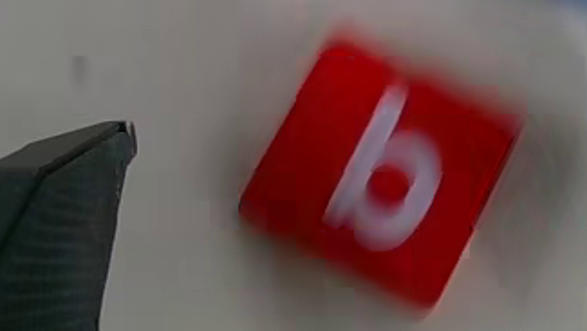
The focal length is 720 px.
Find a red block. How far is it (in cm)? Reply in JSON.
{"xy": [380, 167], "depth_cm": 10.9}
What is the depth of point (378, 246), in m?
0.107
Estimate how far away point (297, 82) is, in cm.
12.6
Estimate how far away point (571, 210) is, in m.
0.116
